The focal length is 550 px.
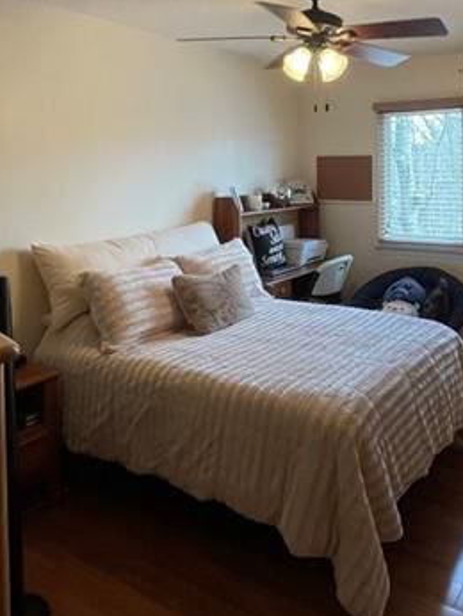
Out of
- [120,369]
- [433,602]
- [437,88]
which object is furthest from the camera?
[437,88]

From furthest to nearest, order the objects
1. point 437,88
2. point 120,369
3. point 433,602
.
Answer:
point 437,88 → point 120,369 → point 433,602

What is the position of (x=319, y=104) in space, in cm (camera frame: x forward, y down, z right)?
(445, -179, 76)

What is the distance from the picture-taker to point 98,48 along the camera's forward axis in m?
3.11

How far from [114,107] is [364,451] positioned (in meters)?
2.43

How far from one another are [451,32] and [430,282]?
1.85 meters

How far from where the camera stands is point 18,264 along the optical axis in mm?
3064

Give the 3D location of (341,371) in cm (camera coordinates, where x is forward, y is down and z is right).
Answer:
(232, 23, 47)

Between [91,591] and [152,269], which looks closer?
[91,591]

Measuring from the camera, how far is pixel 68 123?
10.1 ft

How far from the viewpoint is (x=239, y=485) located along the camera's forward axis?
226 cm

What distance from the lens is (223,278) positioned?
308 cm

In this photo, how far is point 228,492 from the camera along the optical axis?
230 centimetres

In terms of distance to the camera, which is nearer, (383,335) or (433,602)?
(433,602)

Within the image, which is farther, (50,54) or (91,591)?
(50,54)

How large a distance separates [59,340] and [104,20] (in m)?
1.81

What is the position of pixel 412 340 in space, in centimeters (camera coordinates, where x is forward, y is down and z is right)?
(264, 14, 89)

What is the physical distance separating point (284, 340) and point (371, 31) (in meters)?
1.51

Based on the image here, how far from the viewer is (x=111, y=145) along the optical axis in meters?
3.32

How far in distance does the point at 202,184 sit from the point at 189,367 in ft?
6.00

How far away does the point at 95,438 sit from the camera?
277 centimetres

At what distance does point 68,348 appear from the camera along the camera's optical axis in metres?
2.90

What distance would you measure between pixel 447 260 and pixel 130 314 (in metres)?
2.48
